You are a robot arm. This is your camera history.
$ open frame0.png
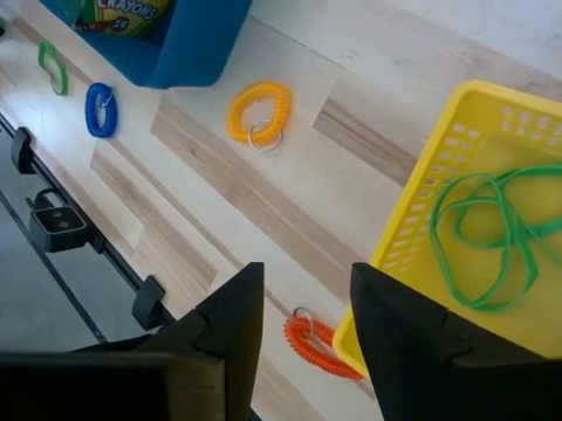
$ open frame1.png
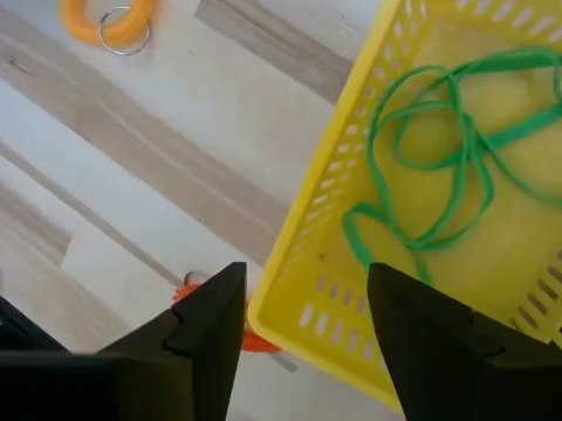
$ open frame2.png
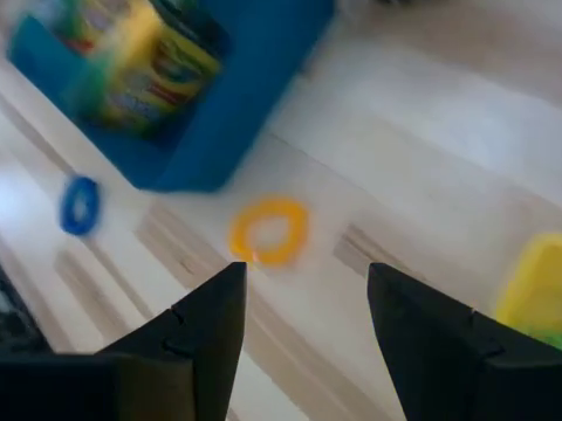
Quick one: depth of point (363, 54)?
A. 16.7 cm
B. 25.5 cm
B. 25.5 cm
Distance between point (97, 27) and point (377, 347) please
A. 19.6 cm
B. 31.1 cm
B. 31.1 cm
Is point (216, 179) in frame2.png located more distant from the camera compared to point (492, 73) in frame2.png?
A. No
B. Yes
B. Yes
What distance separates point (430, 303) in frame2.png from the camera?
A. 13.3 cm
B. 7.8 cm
B. 7.8 cm
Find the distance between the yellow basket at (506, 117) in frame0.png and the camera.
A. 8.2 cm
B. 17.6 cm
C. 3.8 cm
B. 17.6 cm
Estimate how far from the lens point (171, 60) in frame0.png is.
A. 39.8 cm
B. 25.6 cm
B. 25.6 cm
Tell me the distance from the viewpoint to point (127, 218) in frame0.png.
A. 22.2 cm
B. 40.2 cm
B. 40.2 cm
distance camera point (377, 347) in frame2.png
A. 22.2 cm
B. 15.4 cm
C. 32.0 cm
A. 22.2 cm
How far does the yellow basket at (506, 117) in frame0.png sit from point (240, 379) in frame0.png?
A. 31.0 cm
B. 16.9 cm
B. 16.9 cm
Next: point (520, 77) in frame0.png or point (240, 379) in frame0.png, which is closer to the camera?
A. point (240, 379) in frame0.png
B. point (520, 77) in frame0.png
A. point (240, 379) in frame0.png
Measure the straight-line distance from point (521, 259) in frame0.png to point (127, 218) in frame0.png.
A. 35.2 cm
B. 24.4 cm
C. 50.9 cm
A. 35.2 cm
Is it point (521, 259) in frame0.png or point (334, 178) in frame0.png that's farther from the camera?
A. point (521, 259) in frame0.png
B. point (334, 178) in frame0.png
B. point (334, 178) in frame0.png
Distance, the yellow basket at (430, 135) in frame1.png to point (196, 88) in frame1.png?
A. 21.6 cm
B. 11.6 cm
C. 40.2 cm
B. 11.6 cm
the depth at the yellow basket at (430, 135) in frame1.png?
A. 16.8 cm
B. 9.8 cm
A. 16.8 cm
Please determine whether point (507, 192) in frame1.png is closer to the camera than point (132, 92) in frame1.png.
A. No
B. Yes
B. Yes
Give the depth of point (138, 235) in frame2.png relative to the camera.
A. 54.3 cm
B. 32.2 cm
B. 32.2 cm
